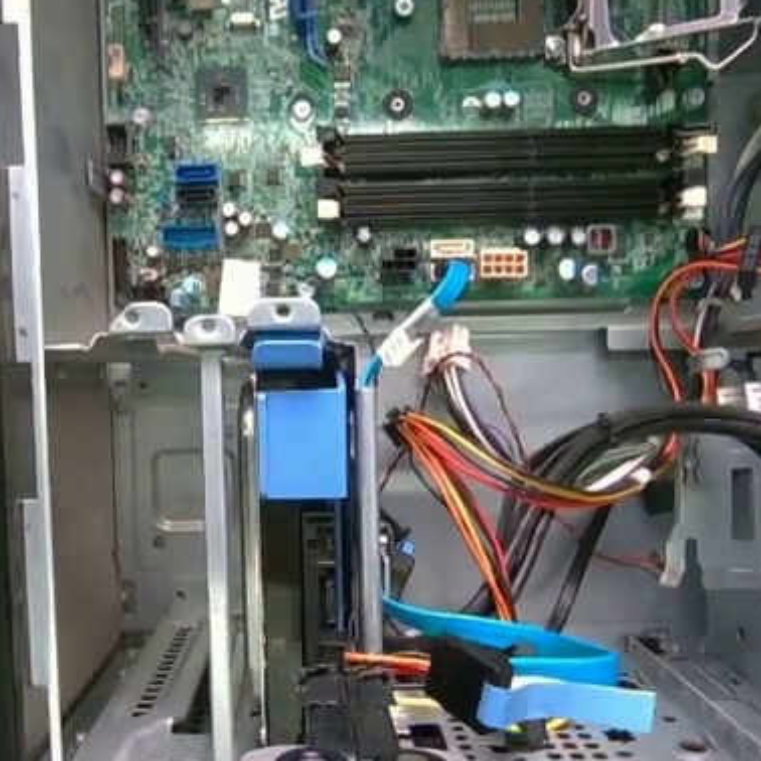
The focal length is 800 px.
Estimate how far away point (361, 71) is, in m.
0.323
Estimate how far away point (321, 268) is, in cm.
32.1
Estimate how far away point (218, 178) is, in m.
0.321
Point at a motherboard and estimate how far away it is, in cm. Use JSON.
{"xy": [351, 109], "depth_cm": 32.4}
